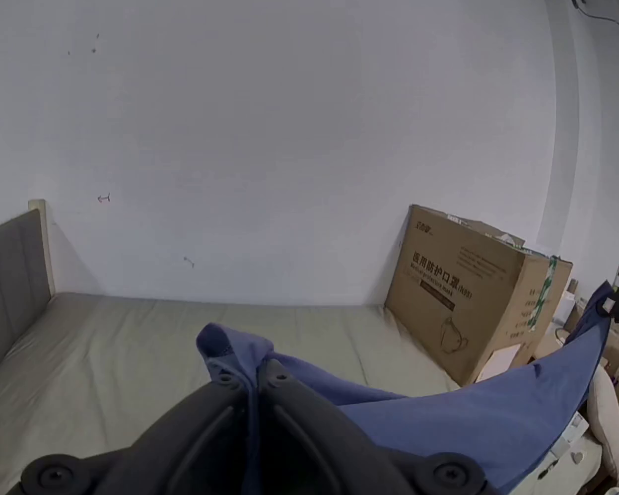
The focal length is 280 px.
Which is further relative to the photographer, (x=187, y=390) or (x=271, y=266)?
(x=271, y=266)

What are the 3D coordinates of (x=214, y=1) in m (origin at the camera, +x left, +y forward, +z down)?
(0.280, 0.701, -0.871)

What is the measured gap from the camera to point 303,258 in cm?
114.2

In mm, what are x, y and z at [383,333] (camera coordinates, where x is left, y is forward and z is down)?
(-312, 1115, 347)

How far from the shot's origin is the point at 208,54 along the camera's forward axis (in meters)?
0.771

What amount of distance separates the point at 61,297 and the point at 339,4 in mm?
1600

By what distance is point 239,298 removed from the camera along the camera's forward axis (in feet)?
3.634

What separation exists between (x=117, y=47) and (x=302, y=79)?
67.4 cm

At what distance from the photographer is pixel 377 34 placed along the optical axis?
92.8 cm

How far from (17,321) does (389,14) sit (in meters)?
1.805

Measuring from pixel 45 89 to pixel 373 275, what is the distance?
1561mm

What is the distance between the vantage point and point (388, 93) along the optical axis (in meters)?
1.030

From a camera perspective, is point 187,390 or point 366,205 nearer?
point 187,390

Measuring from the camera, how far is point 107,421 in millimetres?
441

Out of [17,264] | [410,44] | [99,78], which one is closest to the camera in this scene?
[17,264]

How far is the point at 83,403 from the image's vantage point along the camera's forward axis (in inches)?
17.74

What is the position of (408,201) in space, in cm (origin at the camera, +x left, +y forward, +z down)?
(-45.2, 123.0, -20.1)

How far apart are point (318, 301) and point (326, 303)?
0.133 ft

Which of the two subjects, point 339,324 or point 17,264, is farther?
point 339,324

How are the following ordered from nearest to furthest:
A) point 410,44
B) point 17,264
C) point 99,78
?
1. point 17,264
2. point 99,78
3. point 410,44

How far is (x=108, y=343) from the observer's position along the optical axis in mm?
674

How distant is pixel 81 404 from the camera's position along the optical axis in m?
0.447

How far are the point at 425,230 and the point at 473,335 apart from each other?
485 millimetres
